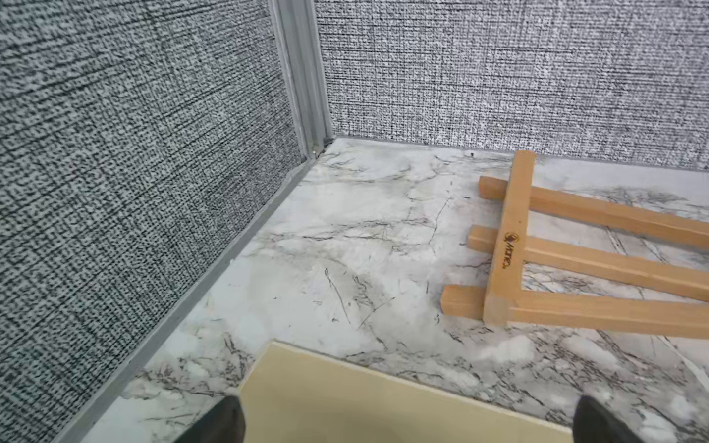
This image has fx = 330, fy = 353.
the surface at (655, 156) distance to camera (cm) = 38.7
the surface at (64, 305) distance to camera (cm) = 26.6
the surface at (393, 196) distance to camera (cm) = 36.1
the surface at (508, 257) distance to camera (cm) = 21.9
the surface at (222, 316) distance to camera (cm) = 26.7
